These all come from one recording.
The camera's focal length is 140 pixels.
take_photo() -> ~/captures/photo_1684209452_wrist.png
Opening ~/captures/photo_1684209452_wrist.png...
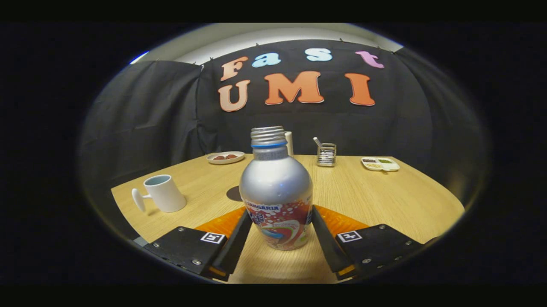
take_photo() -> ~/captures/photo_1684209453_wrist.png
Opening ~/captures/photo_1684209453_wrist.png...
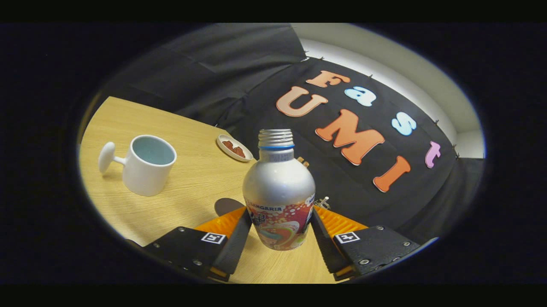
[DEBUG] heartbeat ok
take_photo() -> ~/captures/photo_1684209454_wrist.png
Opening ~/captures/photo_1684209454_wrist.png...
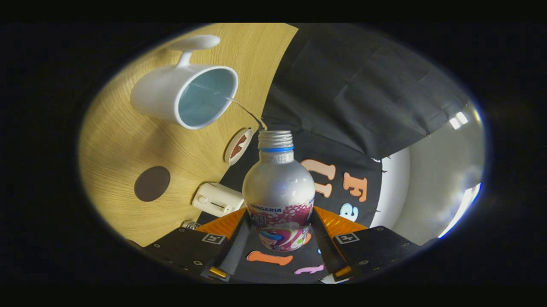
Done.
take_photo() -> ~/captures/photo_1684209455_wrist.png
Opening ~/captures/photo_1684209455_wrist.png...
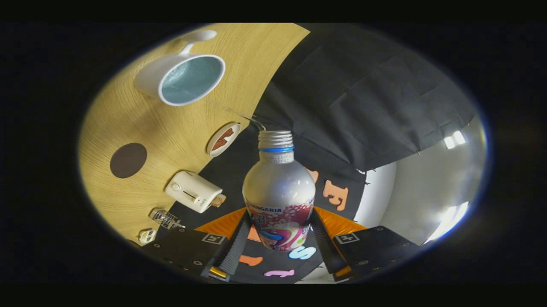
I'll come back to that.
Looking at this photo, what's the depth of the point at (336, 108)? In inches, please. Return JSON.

{"estimate_in": 27.5}

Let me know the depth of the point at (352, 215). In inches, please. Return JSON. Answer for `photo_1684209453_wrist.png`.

{"estimate_in": 25.1}

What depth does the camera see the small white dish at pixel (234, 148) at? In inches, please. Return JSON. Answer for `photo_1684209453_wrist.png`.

{"estimate_in": 24.1}

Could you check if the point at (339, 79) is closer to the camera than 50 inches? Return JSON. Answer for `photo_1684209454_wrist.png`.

{"estimate": true}

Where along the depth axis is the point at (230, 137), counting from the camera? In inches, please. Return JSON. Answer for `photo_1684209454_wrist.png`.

{"estimate_in": 18.8}

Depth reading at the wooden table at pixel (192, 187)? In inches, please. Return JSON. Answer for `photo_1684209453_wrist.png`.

{"estimate_in": 9.6}

